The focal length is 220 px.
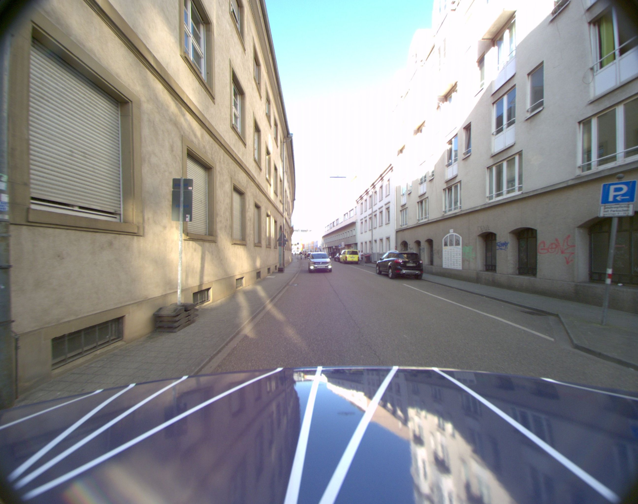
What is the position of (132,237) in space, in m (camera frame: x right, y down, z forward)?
(-3.17, -0.29, 3.78)

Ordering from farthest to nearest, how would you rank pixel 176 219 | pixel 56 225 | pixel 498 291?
1. pixel 498 291
2. pixel 176 219
3. pixel 56 225

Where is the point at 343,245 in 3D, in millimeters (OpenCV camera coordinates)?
(4537, -1721, 44183)

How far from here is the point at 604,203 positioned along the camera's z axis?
4426mm

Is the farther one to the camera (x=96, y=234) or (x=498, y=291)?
(x=498, y=291)

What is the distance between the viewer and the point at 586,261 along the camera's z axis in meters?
6.45

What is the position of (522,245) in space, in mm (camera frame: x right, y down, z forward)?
(7761, -344, 8609)

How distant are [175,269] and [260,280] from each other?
7.36m

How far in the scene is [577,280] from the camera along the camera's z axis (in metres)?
6.48

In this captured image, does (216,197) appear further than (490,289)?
No

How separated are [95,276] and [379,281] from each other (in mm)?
11439

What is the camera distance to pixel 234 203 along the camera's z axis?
889 cm

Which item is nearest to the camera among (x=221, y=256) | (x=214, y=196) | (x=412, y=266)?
(x=214, y=196)

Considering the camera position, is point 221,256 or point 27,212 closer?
point 27,212

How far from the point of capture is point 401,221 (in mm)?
20002

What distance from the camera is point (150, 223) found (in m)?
4.21

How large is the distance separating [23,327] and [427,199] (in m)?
17.2

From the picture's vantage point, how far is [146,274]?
13.5 feet

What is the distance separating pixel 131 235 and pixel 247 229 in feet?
20.3

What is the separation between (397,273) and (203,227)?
9.94 meters

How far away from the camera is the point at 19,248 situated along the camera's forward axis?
93.6 inches

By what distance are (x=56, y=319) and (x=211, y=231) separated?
4.14m

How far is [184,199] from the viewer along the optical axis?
15.0ft
